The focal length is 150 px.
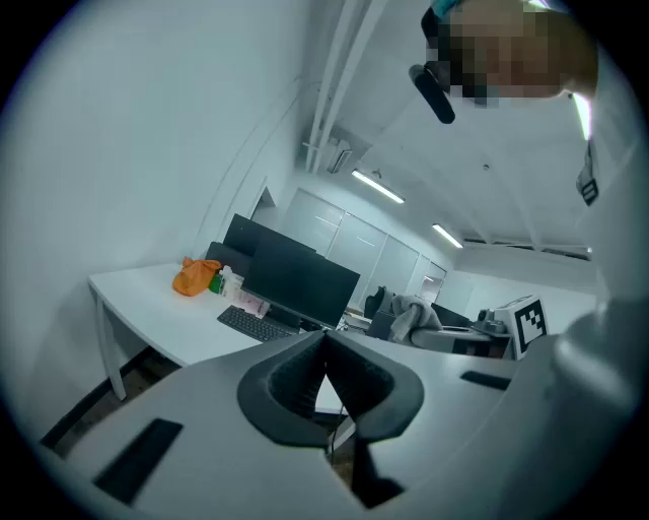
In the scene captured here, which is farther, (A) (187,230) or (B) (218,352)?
(A) (187,230)

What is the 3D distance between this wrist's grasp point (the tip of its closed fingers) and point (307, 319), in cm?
71.1

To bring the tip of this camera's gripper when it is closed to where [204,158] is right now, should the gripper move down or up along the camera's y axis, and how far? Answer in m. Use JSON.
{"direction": "up", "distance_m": 0.664}

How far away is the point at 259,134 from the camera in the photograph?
1136 millimetres

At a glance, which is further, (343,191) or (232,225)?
(343,191)

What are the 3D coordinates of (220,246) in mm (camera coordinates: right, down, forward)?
(-619, -69, 824)

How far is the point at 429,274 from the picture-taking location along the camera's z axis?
403.2cm

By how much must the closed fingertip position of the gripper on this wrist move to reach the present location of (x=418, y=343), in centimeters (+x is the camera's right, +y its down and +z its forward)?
(12.3, 6.6, 6.6)

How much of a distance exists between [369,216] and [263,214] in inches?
96.12

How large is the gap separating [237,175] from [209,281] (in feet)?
3.288

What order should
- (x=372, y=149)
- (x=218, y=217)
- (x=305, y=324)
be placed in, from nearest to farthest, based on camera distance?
(x=305, y=324), (x=218, y=217), (x=372, y=149)

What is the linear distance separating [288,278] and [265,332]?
0.280 meters

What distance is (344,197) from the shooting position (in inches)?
134.19

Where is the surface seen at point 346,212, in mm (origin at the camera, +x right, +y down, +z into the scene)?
(534, -1039, 3441)

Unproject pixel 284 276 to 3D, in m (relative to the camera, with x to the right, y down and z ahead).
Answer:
(-0.195, 0.096, 0.757)

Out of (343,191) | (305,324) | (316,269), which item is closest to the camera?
(316,269)

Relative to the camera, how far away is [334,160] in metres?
2.855

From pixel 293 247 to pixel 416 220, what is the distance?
13.806 feet

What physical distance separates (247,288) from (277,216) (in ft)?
8.779

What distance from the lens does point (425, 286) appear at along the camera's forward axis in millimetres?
4041

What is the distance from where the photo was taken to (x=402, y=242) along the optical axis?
3.752 meters

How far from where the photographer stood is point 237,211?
5.041 feet

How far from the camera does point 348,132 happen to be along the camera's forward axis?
8.213 feet

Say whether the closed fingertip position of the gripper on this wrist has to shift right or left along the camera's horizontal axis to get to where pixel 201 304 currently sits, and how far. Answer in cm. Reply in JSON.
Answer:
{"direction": "left", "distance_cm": 58.4}

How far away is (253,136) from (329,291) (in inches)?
55.97

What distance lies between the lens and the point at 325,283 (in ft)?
2.531

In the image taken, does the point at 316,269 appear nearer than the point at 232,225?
Yes
